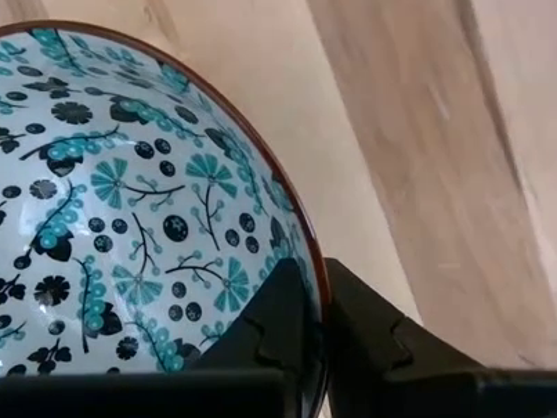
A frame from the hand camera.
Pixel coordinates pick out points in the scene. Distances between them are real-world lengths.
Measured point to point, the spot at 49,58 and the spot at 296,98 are 7.4 centimetres apart.
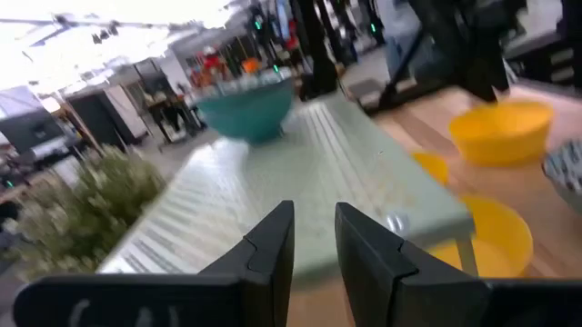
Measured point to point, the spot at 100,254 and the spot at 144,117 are 409.7 centimetres apart.
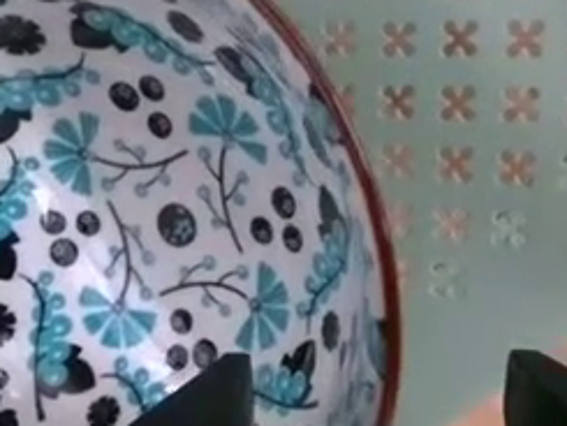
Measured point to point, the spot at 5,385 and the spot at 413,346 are 9.0 centimetres apart.
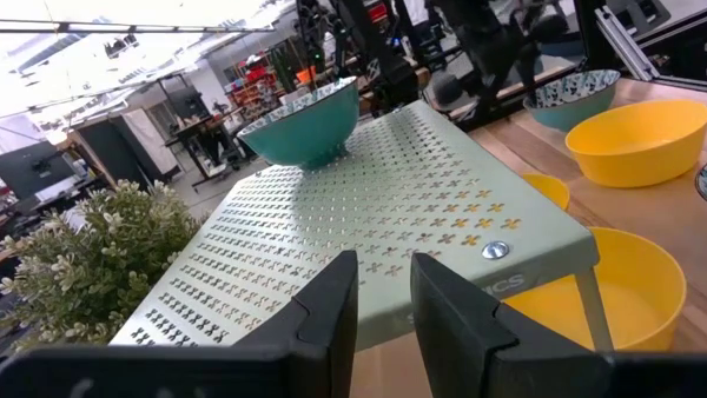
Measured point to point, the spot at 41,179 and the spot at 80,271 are 362.2 centimetres apart.
